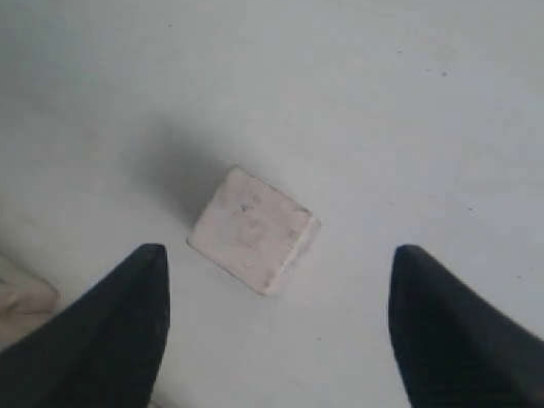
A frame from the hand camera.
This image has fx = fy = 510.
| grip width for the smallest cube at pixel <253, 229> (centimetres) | 4.3 |
